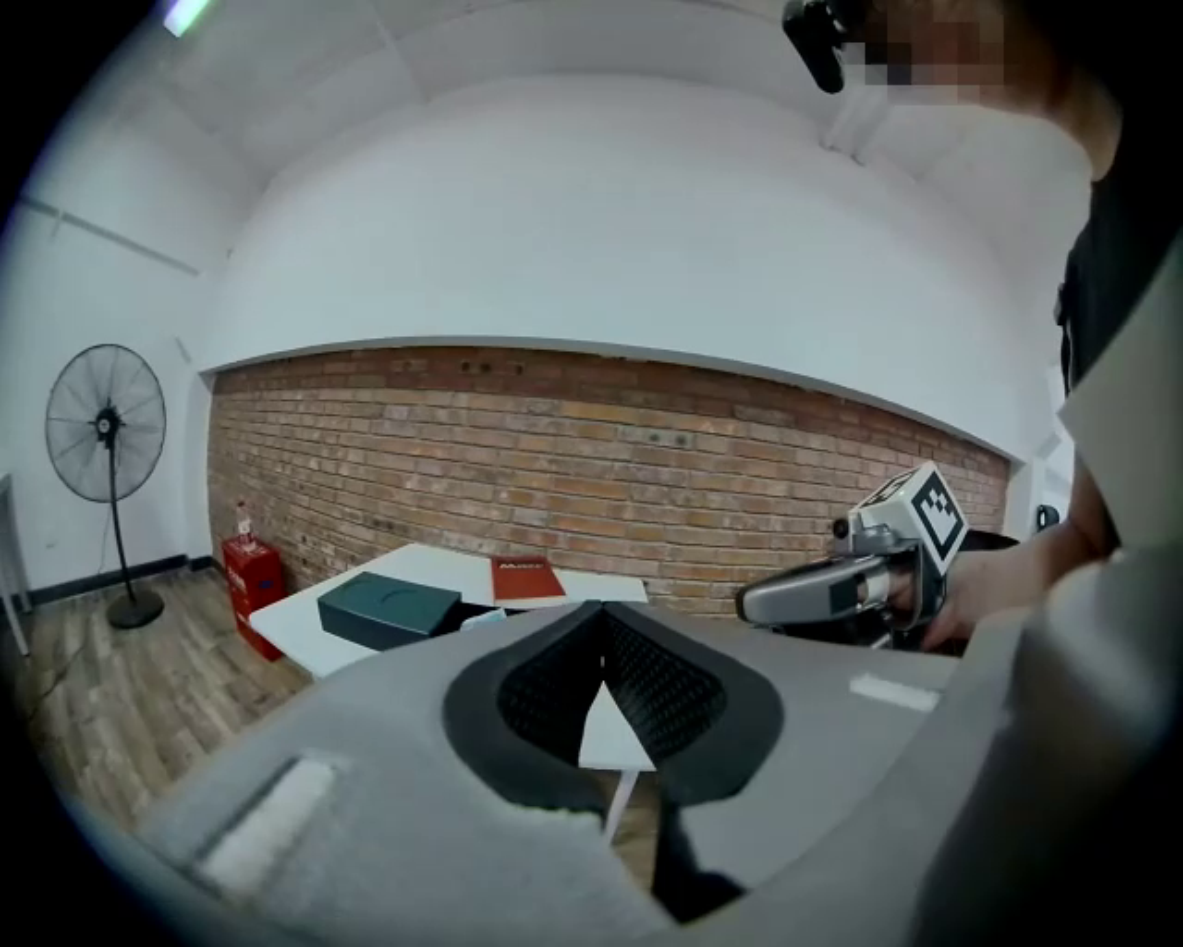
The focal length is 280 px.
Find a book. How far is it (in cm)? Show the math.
Pixel: (524, 579)
Endpoints: (492, 582), (559, 582)
Apparent size = 559 − 492 = 67 px
Physical size ≈ 17.2 cm
Depth = focal length × physical size / apparent size = 280 × 17.2 / 67 = 71.9 cm
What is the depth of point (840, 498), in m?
0.837
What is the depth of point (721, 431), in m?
0.843
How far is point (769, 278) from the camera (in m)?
0.668
